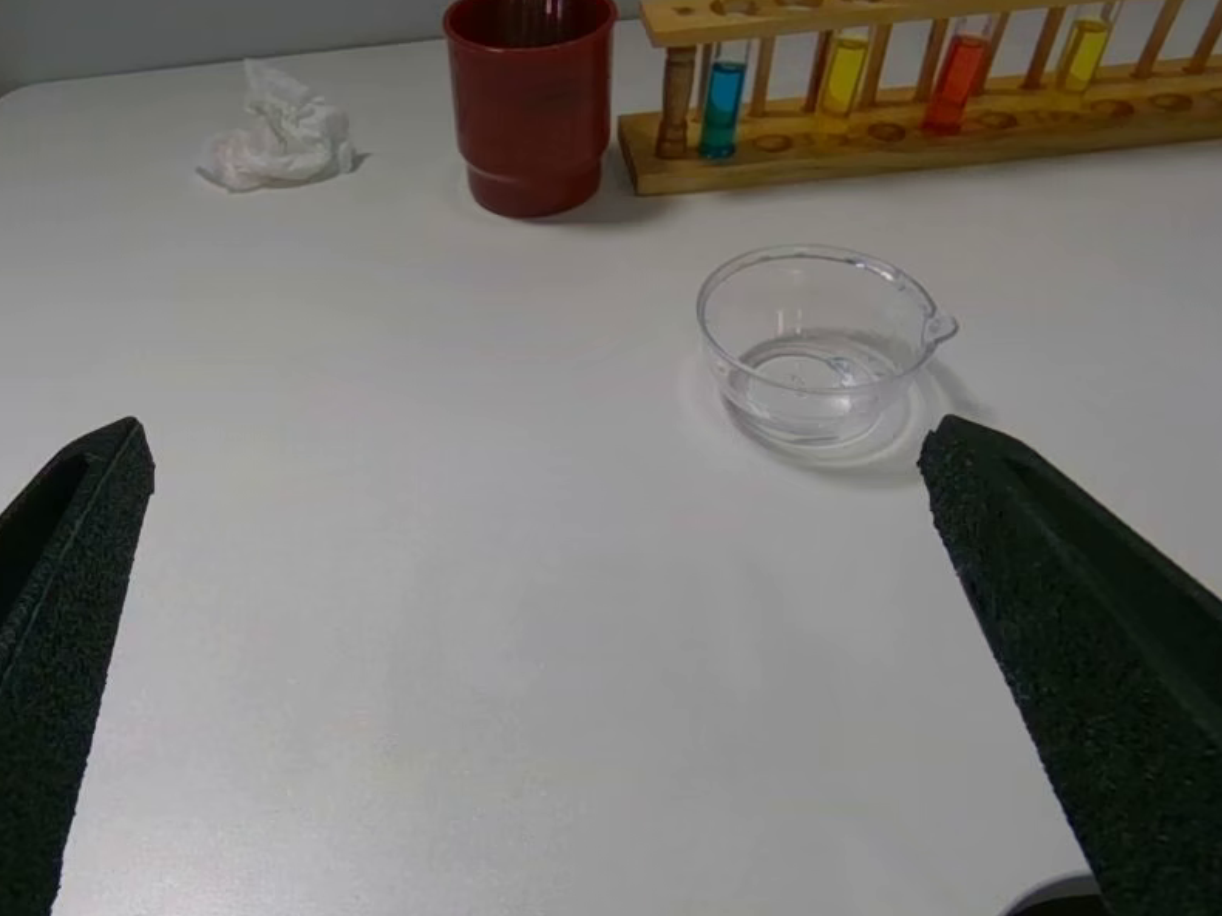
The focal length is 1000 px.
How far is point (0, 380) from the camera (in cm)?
45.1
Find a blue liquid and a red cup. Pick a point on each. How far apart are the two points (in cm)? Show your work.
Blue liquid: at (729, 71), depth ≈ 47.8 cm
Red cup: at (530, 90), depth ≈ 45.0 cm
Offset across the image ≈ 10.0 cm
Depth offset = 47.8 − 45.0 = 2.8 cm
Total distance = √(offset across the image² + depth offset²) = √(10.0² + 2.8²) = 10.4 cm
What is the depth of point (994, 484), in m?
0.11
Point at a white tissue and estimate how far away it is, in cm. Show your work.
Location: (283, 152)
Opposite edges: (265, 185), (311, 90)
Span in the image = √((311 − 265)² + (185 − 90)²) = 106 px
True span ≈ 5.9 cm
Depth = focal length × true span ÷ span in the image = 1000 × 5.9 ÷ 106 = 55.7 cm
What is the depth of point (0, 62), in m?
0.67
